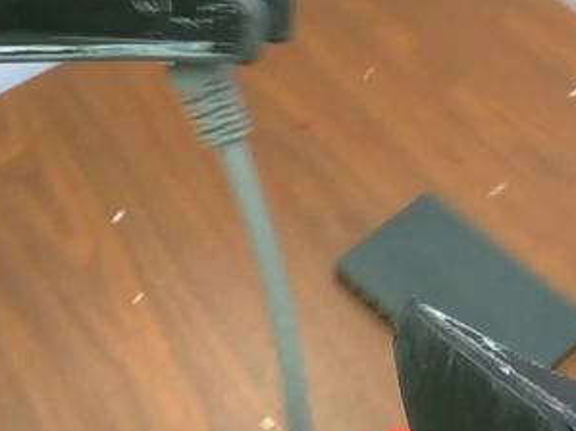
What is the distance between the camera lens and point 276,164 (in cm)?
69.0

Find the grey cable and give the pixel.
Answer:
(280, 310)

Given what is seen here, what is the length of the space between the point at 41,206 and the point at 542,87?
468 mm

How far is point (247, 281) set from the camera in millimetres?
621

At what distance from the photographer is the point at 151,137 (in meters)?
0.72

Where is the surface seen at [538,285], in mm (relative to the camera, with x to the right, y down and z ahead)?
(178, 51, 574)

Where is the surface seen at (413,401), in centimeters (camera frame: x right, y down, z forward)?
(2.2, 3.4, 14.1)

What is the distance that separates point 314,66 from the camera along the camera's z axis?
0.76 metres

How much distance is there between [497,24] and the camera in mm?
770

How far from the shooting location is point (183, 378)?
0.58m

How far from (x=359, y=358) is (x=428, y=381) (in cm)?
45.3

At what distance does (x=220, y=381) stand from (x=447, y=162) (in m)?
0.27

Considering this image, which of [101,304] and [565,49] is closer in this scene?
[101,304]

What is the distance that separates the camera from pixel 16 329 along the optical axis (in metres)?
0.61

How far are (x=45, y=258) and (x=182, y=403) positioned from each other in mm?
189

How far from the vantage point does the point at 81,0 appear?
0.17 metres

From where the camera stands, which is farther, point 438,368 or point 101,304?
point 101,304

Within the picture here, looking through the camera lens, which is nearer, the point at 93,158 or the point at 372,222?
the point at 372,222
